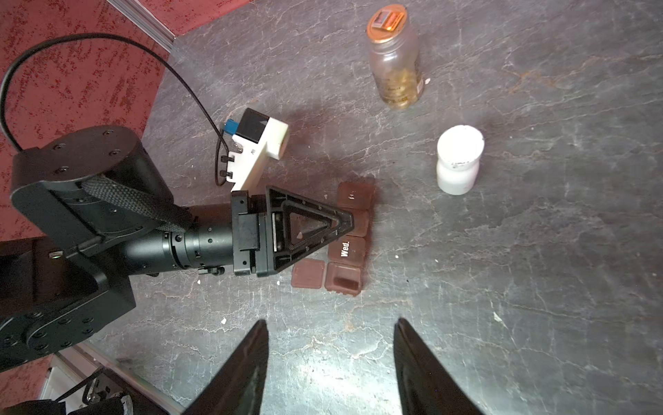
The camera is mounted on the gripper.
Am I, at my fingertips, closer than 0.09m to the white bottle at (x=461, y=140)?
no
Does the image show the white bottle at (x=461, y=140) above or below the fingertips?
above
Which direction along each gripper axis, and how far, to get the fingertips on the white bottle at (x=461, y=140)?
10.6cm right; 4.6cm up; 11.9cm forward
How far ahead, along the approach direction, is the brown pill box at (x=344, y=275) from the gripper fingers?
about 12.7cm
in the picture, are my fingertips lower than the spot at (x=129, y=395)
no
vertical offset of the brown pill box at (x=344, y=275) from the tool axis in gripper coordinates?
9.0cm down
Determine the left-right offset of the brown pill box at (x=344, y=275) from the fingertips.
2.0cm right
